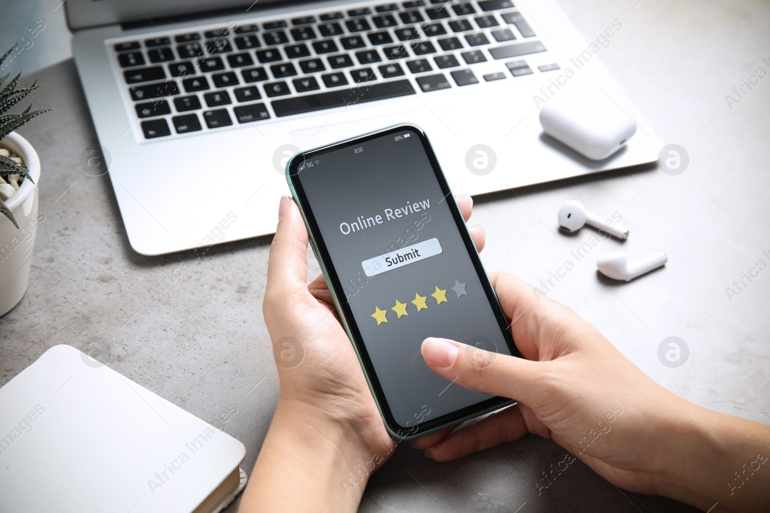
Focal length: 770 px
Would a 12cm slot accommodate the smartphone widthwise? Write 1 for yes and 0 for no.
1
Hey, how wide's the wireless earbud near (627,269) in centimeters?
1.5cm
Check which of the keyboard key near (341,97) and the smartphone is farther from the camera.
The keyboard key
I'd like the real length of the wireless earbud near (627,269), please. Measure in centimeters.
3.8cm
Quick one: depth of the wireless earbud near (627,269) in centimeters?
40.6cm
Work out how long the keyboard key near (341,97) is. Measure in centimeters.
8.3cm
